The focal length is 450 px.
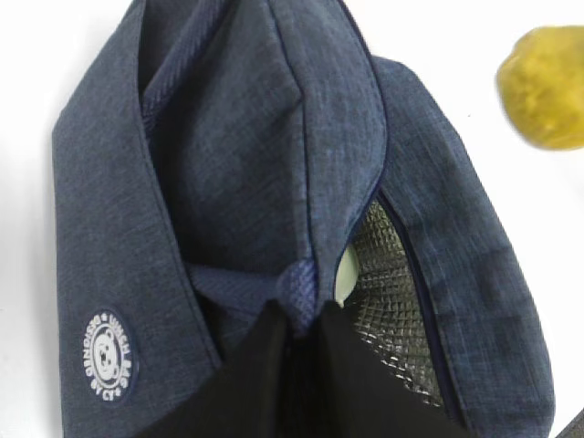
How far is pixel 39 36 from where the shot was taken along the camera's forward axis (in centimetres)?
32.0

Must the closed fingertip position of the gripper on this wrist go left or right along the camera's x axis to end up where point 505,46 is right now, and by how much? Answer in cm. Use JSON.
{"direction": "right", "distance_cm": 23.5}

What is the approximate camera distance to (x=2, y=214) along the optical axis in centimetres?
27.4

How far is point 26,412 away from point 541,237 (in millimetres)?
429

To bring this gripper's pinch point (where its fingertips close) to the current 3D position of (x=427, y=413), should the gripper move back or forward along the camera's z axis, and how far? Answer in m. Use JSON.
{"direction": "back", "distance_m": 0.051}

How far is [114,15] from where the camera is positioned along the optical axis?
34.6cm

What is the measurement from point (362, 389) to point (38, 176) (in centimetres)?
27.9

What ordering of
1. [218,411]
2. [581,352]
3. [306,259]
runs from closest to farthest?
[218,411] → [306,259] → [581,352]

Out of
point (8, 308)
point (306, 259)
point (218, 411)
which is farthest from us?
point (8, 308)

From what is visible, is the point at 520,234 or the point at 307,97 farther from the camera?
the point at 520,234

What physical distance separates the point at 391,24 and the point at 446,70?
0.239 ft

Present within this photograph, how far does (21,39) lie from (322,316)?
320mm

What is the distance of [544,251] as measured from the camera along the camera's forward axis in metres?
0.42

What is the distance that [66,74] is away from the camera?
318mm

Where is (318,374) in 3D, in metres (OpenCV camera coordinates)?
(0.006, 0.039, 0.103)

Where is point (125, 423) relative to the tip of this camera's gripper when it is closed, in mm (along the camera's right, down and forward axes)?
(-59, 39, 34)

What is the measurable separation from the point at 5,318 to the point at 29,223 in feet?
0.19

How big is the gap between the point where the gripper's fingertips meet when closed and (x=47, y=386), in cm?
20.3

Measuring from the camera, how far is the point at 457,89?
0.45 meters

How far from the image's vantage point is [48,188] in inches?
11.39

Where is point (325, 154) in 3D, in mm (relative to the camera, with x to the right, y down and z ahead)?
(9, -13, 115)

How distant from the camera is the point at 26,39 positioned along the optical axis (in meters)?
0.32

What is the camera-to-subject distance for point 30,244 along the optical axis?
27.4 cm

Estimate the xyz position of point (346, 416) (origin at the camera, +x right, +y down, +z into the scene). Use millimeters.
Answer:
(9, 34, 72)

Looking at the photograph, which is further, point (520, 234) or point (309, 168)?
point (520, 234)

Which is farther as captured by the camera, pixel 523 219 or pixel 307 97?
pixel 523 219

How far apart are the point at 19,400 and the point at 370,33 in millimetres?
398
